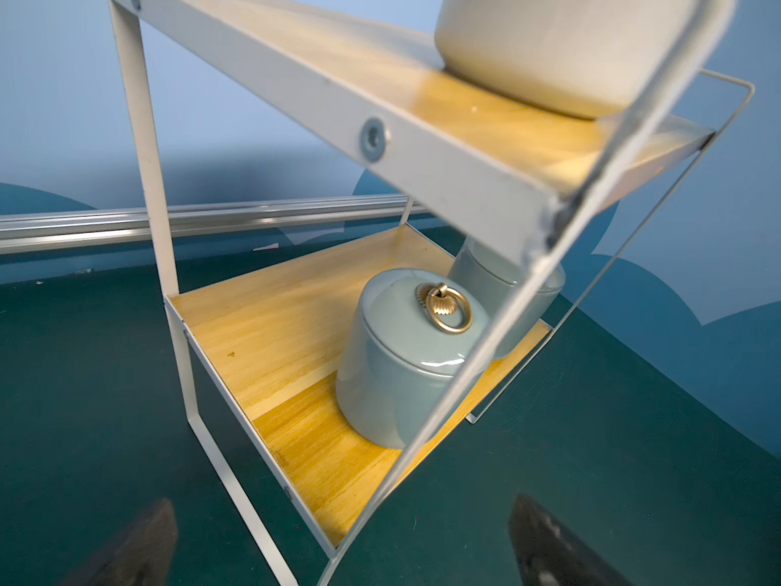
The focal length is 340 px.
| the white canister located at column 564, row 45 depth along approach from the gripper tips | 5.1 centimetres |
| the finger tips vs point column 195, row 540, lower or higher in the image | Higher |
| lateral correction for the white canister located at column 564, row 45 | Right |
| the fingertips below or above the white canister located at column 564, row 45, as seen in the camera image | Below |
